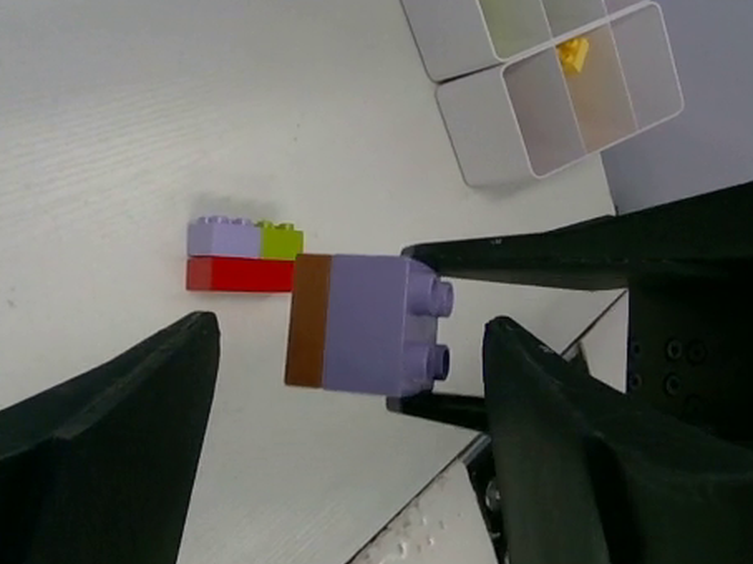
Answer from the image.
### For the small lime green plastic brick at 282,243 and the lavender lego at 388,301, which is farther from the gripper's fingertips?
the small lime green plastic brick

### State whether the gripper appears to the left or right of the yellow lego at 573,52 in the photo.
left

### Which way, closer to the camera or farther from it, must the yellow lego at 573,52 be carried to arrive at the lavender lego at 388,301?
closer

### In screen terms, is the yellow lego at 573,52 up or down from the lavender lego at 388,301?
up

